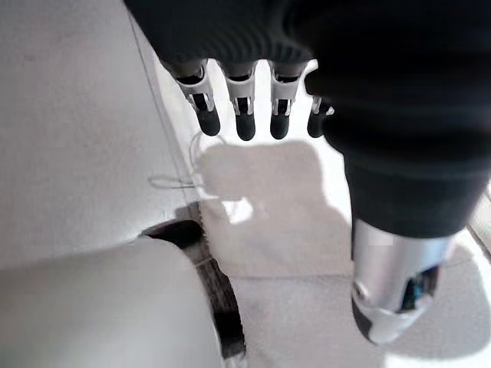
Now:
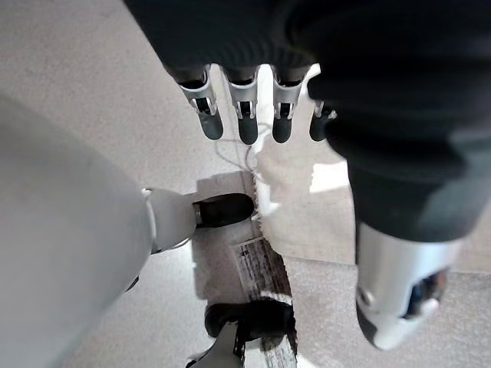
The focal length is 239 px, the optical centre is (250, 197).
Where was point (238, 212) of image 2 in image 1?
[181, 240]
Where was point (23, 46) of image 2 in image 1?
out of view
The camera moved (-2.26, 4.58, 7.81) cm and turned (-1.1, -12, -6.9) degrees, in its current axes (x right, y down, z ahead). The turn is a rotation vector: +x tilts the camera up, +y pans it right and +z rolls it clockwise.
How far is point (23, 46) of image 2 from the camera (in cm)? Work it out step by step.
Match in image 1: out of view, so can't triangulate
Estimated depth ≈ 58.8 cm
